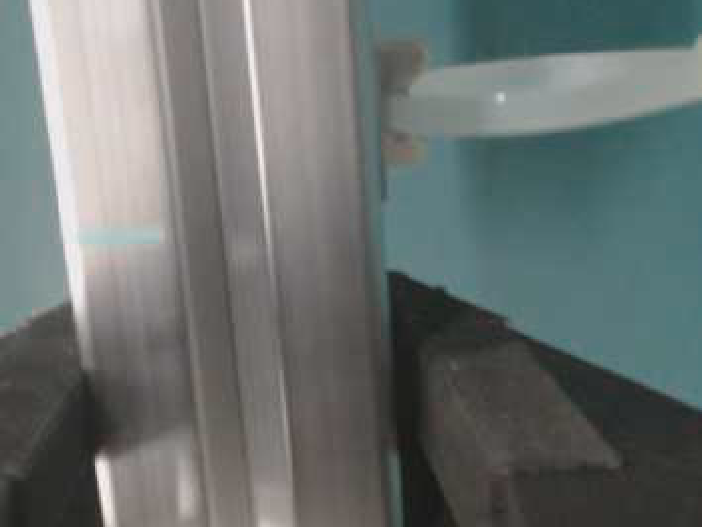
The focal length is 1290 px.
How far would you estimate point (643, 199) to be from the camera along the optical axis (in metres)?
0.32

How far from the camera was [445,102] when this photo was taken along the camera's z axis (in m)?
0.16

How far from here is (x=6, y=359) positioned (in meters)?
0.12

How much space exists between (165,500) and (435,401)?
2.8 centimetres

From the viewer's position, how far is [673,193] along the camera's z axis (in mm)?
317

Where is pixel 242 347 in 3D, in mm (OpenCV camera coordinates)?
(-10, 8, 125)

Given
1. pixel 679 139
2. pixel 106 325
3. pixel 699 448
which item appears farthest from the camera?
pixel 679 139

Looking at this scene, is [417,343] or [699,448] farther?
[417,343]

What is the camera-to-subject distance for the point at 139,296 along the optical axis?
11.9cm

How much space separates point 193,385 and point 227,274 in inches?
0.44

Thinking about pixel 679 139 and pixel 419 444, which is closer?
pixel 419 444

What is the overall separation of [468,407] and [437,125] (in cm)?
5.9

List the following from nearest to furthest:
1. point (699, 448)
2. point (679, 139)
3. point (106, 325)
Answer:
point (699, 448) → point (106, 325) → point (679, 139)

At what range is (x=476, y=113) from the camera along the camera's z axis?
158 millimetres

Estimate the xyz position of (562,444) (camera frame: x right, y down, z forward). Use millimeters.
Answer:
(16, 14, 98)

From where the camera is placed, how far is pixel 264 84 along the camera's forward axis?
0.384 ft

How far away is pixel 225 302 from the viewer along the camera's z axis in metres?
0.12

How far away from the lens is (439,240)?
1.054 feet

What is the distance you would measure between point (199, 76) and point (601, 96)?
0.06 meters

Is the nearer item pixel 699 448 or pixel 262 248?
pixel 699 448

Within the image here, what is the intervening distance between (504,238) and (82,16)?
0.22 meters

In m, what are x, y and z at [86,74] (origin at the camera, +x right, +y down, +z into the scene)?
(-0.024, -0.017, 0.114)
